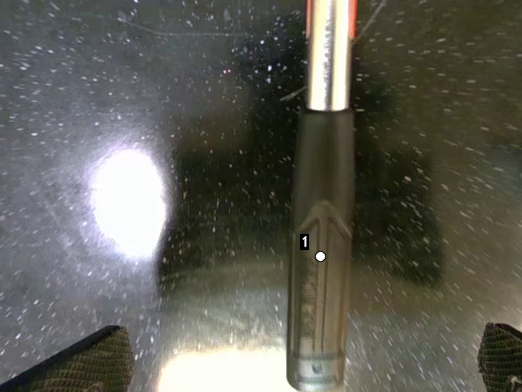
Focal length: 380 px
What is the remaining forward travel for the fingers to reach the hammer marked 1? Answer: 0.011 m
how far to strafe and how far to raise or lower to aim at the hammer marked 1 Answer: 0.003 m to the right and 0.016 m up
